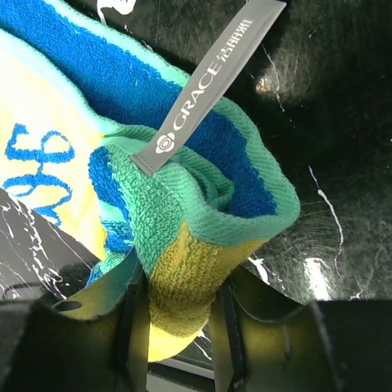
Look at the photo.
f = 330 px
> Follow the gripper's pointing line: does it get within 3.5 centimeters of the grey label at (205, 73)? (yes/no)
No.
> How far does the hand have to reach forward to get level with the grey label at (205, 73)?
0.016 meters.
